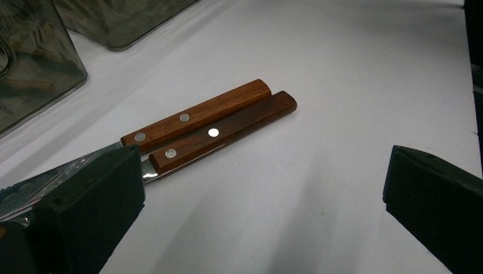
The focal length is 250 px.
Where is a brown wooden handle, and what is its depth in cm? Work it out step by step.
Position in the image: (244, 122)
Opposite edges: (152, 165), (293, 99)
Apparent span = sqrt((293 - 152)^2 + (165 - 99)^2) = 156 px
True span: about 9.6 cm
Distance from the camera = focal length * true span / apparent span = 250 * 9.6 / 156 = 15.4 cm
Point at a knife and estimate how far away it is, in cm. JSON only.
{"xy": [149, 137], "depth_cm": 13.7}
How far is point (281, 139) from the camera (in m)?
0.156
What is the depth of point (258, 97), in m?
0.163
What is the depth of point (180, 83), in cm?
17.7
